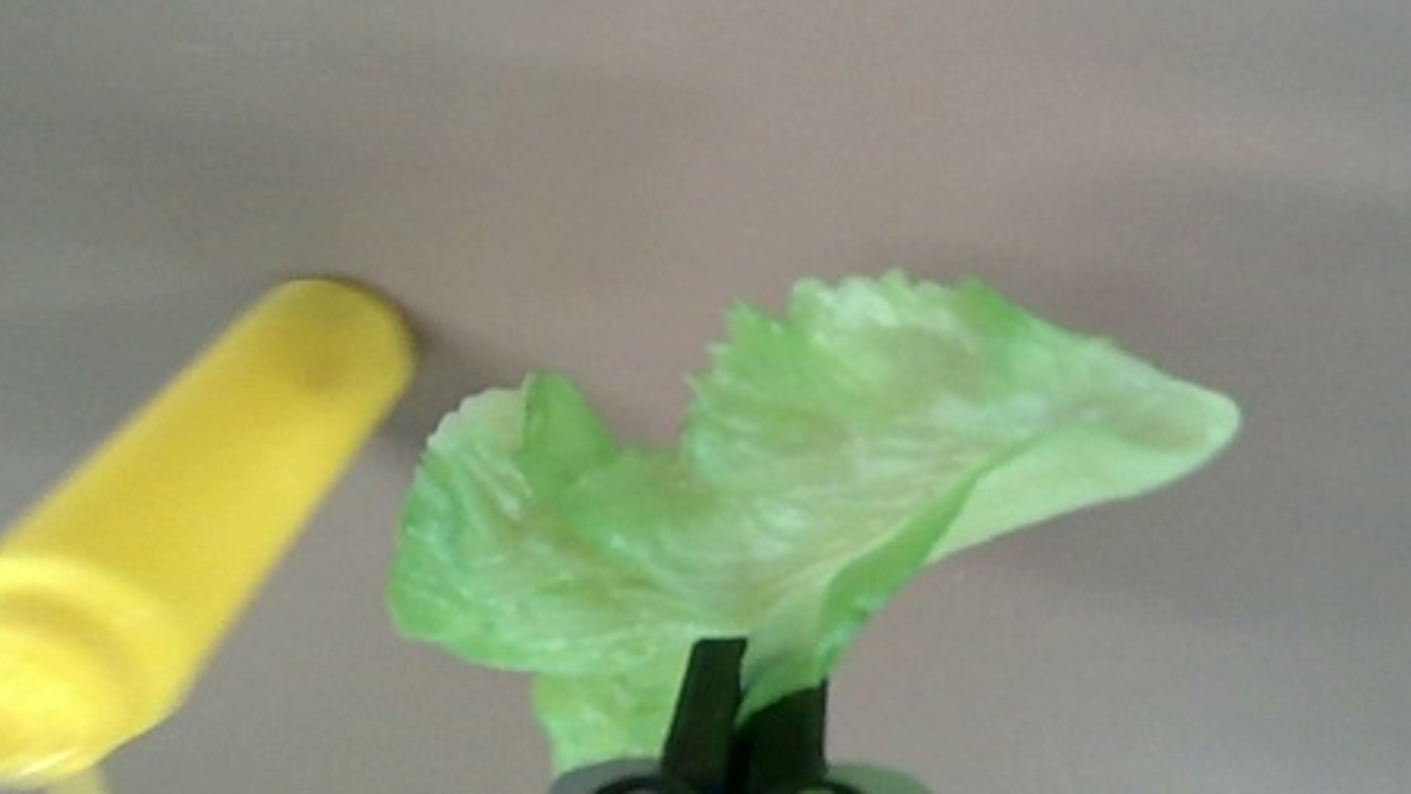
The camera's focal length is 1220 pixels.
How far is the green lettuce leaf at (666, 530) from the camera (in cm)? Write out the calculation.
Actual size ≈ 10.3 cm
Edge pixels: (416, 639), (1107, 341)
Apparent size = √((1107 - 416)² + (639 - 341)²) = 753 px
Distance from the camera = focal length · actual size / apparent size = 1220 · 10.3 / 753 = 16.7 cm
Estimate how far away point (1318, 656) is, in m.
0.396
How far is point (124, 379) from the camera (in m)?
0.372
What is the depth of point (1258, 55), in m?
0.311
